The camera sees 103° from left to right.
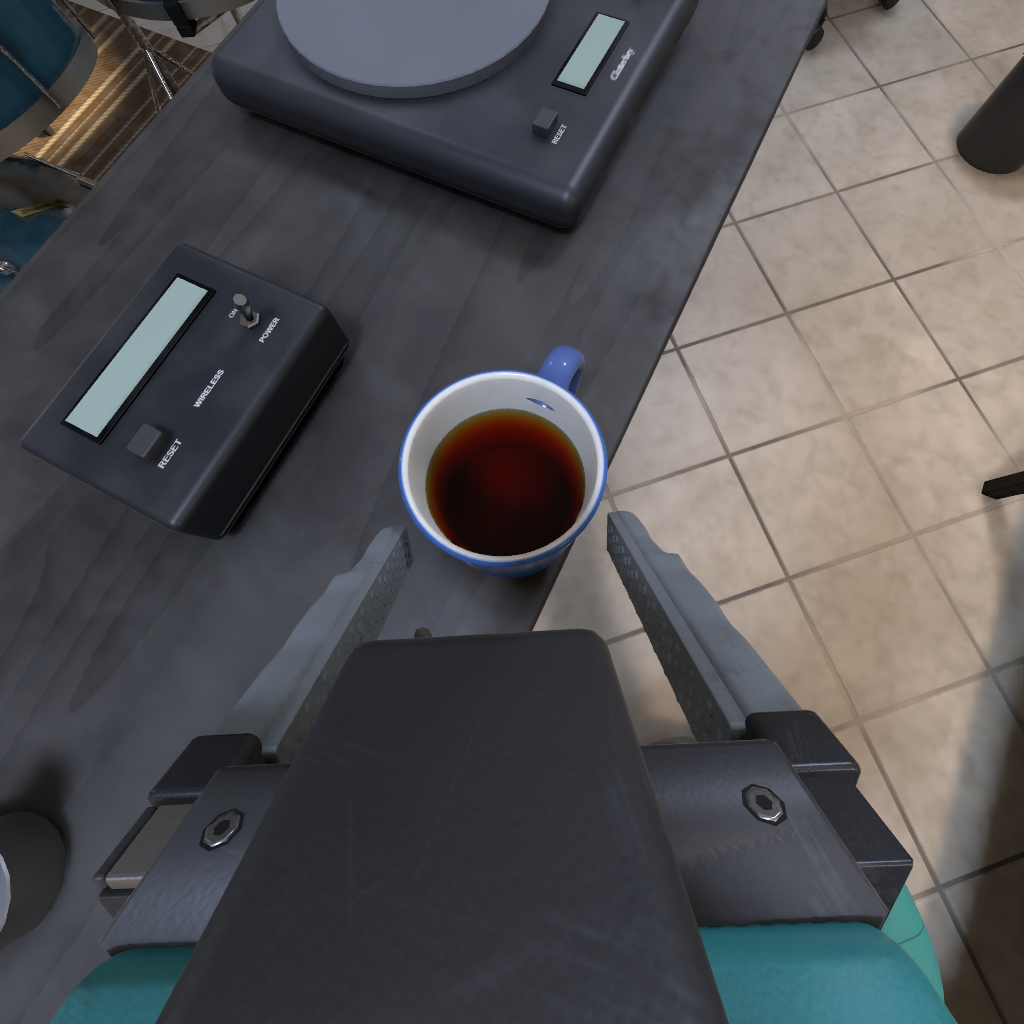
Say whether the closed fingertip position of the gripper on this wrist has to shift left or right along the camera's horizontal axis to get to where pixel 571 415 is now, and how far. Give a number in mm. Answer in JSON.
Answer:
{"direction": "right", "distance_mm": 26}

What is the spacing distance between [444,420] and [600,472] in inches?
2.79

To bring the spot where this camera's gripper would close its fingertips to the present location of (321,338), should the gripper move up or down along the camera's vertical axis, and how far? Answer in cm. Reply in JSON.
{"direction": "up", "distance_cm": 11.2}

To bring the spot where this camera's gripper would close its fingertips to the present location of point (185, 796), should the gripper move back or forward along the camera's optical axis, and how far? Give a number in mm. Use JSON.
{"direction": "back", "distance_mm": 104}

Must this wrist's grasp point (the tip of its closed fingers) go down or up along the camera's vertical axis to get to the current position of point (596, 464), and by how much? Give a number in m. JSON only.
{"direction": "up", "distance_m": 0.029}

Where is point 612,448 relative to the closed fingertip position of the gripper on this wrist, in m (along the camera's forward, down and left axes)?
(0.088, -0.050, -0.065)

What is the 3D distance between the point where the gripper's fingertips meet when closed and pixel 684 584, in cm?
7.6

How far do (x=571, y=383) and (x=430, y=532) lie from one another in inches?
4.44

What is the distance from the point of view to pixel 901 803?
813 millimetres

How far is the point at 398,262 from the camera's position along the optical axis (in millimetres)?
291

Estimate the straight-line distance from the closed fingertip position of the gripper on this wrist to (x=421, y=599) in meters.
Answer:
0.096

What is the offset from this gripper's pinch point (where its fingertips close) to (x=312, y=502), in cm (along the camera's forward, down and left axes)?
(8.5, -1.6, 12.2)

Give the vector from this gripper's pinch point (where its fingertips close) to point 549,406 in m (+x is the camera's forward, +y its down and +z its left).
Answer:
(0.006, -0.056, -0.018)

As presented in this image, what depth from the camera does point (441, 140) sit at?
0.271m

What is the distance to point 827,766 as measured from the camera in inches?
2.45

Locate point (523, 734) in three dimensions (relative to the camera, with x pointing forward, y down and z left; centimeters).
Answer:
(3.6, 2.0, -0.1)

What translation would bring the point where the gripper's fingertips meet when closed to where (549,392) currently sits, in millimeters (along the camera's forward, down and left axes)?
(-4, -59, -17)

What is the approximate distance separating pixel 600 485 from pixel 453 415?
0.072 metres

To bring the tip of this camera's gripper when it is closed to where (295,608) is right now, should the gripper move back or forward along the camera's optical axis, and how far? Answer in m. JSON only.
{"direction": "forward", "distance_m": 0.071}

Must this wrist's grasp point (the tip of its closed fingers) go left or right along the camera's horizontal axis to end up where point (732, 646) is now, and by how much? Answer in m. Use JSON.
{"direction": "right", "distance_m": 0.050}
